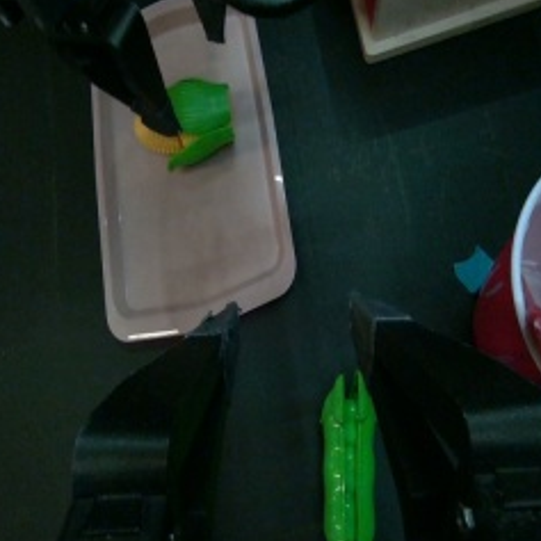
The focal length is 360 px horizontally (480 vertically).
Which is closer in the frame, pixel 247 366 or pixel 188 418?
pixel 188 418

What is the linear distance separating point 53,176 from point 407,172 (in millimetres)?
329

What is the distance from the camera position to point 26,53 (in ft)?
1.262

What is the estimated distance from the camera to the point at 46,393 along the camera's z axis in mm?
308

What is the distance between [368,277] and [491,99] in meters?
0.156

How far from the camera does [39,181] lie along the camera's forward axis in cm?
35.1

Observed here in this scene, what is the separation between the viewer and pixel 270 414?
0.277 m

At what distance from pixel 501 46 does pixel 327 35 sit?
150 mm

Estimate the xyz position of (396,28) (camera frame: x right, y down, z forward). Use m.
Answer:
(0.106, -0.153, 0.298)

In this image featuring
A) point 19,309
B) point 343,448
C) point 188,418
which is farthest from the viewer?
point 19,309

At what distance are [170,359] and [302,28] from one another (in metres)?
0.324

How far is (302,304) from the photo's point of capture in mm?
289

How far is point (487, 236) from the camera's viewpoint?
277 millimetres

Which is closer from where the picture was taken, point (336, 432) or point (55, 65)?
point (336, 432)

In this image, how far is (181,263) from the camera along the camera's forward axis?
0.310 m

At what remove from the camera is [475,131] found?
29.3cm

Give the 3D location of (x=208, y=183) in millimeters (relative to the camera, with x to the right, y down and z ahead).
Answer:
(-55, -58, 321)

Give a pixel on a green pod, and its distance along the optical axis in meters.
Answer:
[343, 450], 0.245 meters
